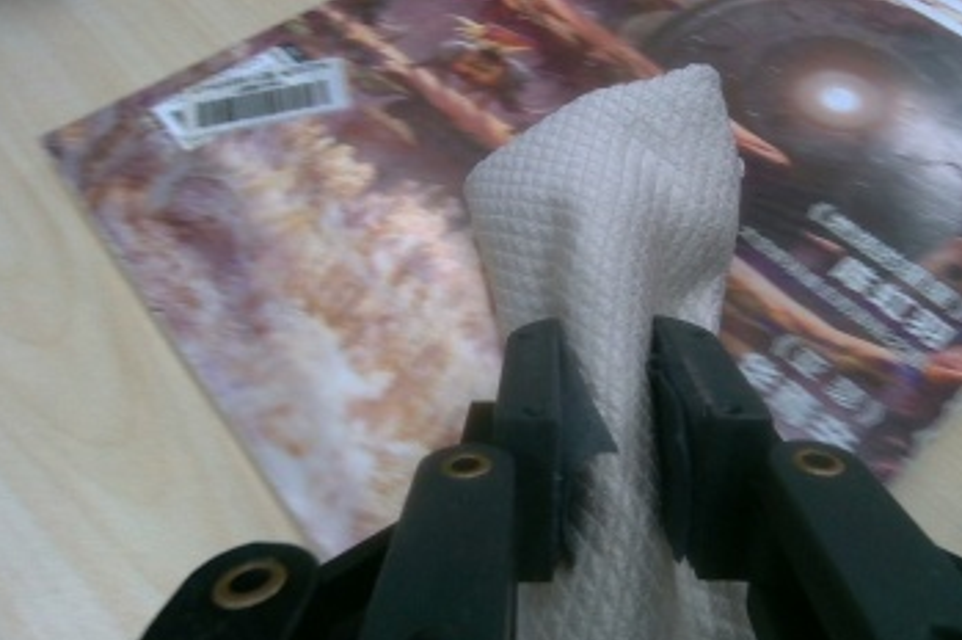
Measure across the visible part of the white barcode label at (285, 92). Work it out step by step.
Actual size ≈ 4.0 cm
Endpoints: (186, 112), (346, 81)
Size in the image = √((346 - 186)² + (112 - 81)²) = 163 px
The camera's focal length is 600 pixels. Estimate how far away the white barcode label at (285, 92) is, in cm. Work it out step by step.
Distance = focal length · actual size / size in the image = 600 · 4.0 / 163 = 14.7 cm
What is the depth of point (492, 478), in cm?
6.4
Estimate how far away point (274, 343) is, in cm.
12.0
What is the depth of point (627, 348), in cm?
8.7
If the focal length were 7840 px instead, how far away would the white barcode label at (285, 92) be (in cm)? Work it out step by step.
Distance = focal length · actual size / size in the image = 7840 · 4.0 / 163 = 192.4 cm
